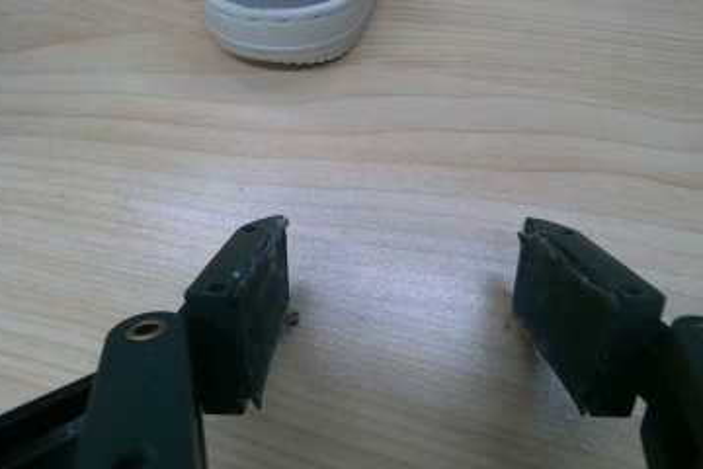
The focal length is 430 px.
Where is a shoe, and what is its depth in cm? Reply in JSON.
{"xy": [288, 32], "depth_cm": 13.5}
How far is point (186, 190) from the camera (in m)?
0.124
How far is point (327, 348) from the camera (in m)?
0.101
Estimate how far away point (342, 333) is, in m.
0.103
